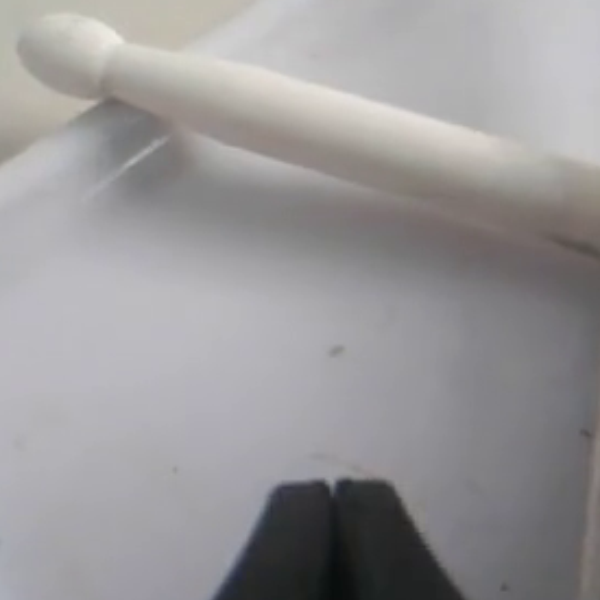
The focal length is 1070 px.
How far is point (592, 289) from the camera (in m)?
0.18
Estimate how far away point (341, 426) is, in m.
0.17
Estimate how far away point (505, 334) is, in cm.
17.5
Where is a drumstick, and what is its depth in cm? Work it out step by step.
Pixel: (483, 180)
Edges: (307, 167), (330, 89)
Size in the image = √((330 - 307)² + (167 - 89)²) = 81 px
Actual size ≈ 1.3 cm
Distance from the camera = focal length · actual size / size in the image = 1070 · 1.3 / 81 = 17.2 cm
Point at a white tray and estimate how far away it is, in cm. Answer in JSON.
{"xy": [42, 420], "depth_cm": 17.4}
